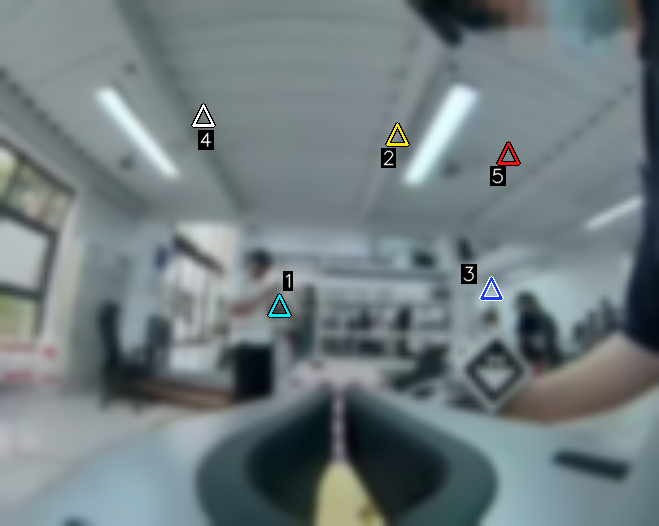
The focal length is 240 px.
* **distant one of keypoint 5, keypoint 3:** keypoint 3
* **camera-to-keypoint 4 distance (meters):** 2.0
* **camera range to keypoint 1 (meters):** 2.2
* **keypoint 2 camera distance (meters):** 2.1
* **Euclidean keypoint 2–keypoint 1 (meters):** 2.0
